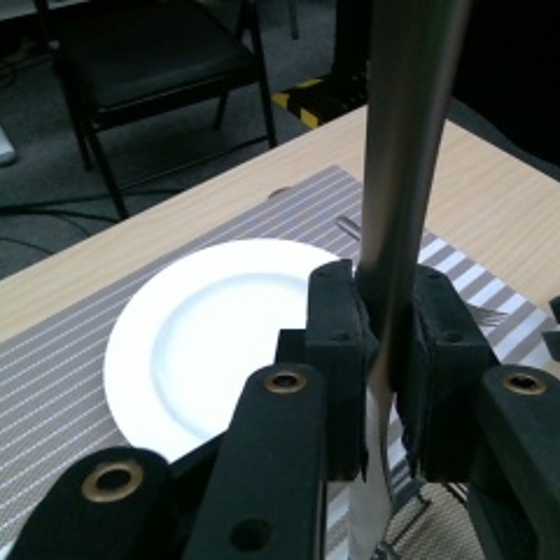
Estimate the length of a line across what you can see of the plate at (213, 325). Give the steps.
Real span ~ 19.3 cm
Opposite edges: (125, 432), (274, 238)
Span in pixels = sqrt((274 - 125)**2 + (432 - 238)**2) = 245 px
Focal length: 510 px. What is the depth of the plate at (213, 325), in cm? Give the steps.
Depth = focal length * real span / span in pixels = 510 * 19.3 / 245 = 40.2 cm
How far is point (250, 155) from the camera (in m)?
1.550
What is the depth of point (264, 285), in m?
0.427
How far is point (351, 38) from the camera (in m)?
1.586
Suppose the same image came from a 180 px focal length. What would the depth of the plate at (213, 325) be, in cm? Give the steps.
Depth = focal length * real span / span in pixels = 180 * 19.3 / 245 = 14.2 cm
